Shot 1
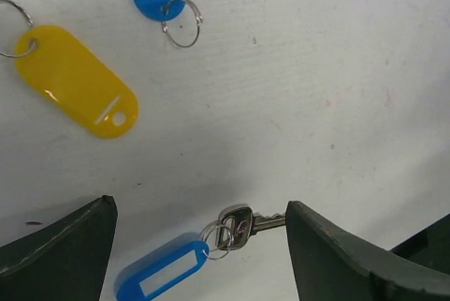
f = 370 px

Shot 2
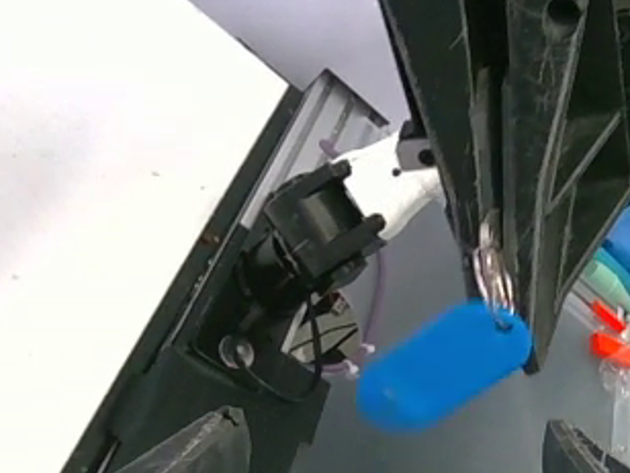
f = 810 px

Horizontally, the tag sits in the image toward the right.
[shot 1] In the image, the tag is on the left.
